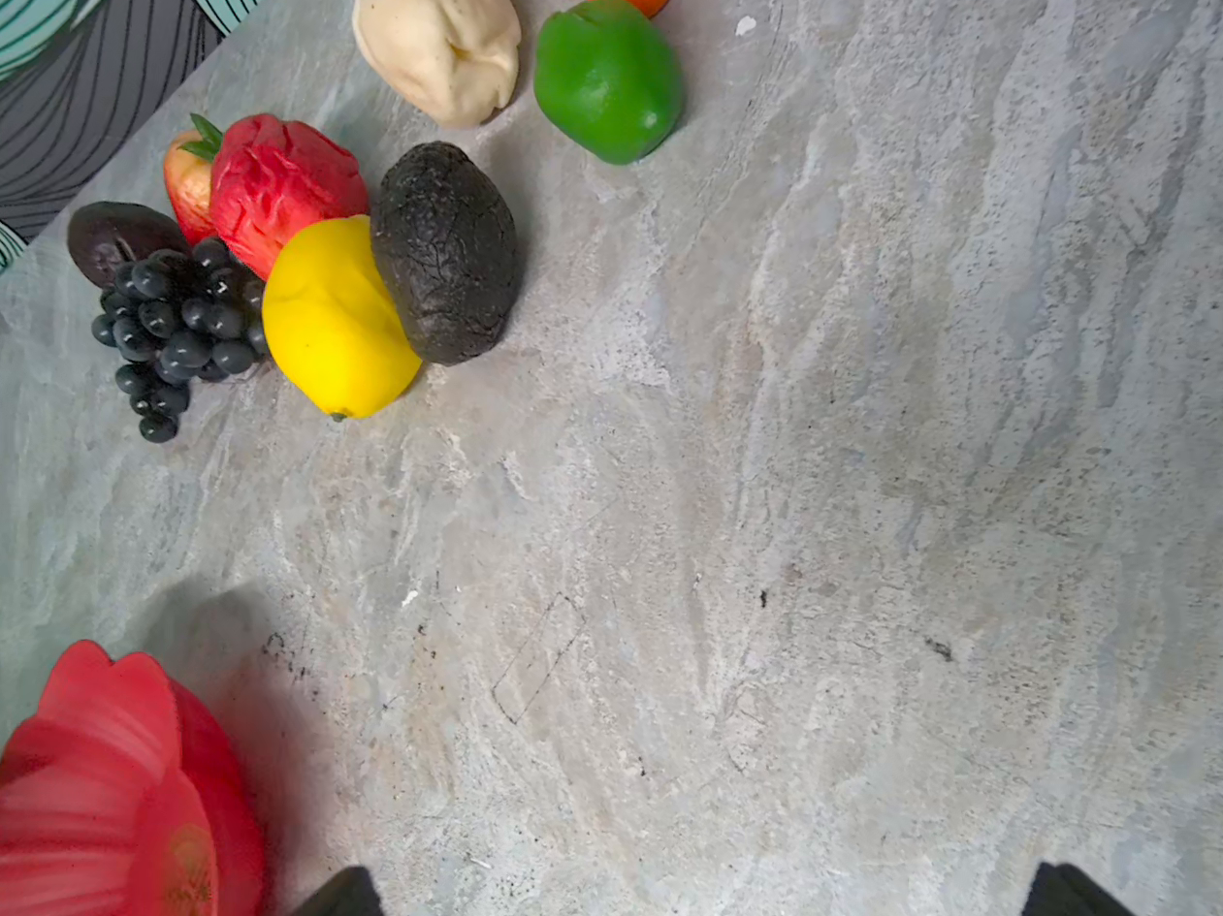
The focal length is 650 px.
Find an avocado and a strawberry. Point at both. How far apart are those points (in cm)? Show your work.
Avocado: pixel (445, 240), depth ≈ 25.8 cm
Strawberry: pixel (193, 147), depth ≈ 36.3 cm
Gap in the image plane ≈ 20.4 cm
Depth gap = 36.3 - 25.8 = 10.5 cm
Distance = √(gap in the image plane² + depth gap²) = √(20.4² + 10.5²) = 22.9 cm
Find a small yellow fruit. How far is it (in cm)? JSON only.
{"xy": [329, 313], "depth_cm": 27.8}
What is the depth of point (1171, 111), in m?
0.19
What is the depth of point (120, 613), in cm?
43.9
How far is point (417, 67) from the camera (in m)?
0.28
